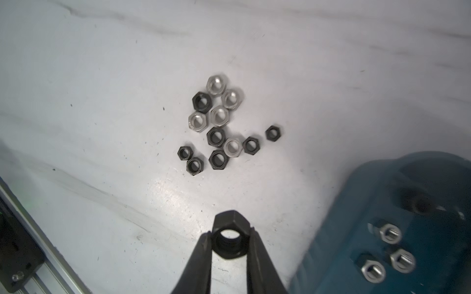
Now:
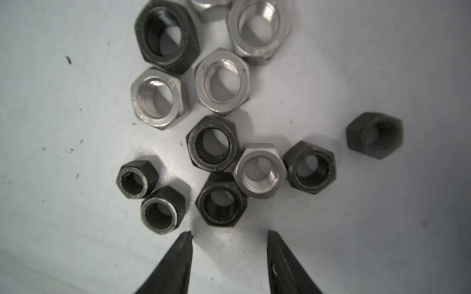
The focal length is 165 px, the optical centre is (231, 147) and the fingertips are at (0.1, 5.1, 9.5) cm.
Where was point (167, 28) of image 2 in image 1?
[201, 99]
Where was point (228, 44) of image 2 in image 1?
[221, 104]
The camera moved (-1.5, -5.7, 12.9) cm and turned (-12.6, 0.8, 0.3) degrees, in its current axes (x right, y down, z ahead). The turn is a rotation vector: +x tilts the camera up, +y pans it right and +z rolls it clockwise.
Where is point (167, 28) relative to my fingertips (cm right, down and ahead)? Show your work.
Match in image 1: (201, 99)
Lens distortion: small
Corrected for the turn = (201, 99) rotated by (12.6, -0.8, -0.3) degrees = (195, 56)
Parallax in x = 195 - 167 = 28 px
Pixels from centre = 195 - 231 = -36 px
Depth = (focal length * move right - pixels from centre * move ahead) / parallax = (165 * (-1.5) - (-36) * 12.9) / 28 = (-247.5 - (-464.4)) / 28 = 216.9 / 28 = 7.7 cm
Right of the camera ≈ -3.0 cm
Down from the camera ≈ -5.2 cm
Offset = (right, down, depth) - fingertips = (-3.0, -5.2, 7.7) - (0.1, 5.1, 9.5) = (-3.1, -10.3, -1.8) cm
Between the fingers? no
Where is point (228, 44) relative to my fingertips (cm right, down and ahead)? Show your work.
Match in image 1: (221, 104)
Lens distortion: small, but non-square pixels can throw off triangulation
Depth ≈ 7.8 cm
Right of the camera ≈ -0.2 cm
Down from the camera ≈ -4.5 cm
Offset = (right, down, depth) - fingertips = (-0.2, -4.5, 7.8) - (0.1, 5.1, 9.5) = (-0.3, -9.6, -1.7) cm
Between the fingers? no
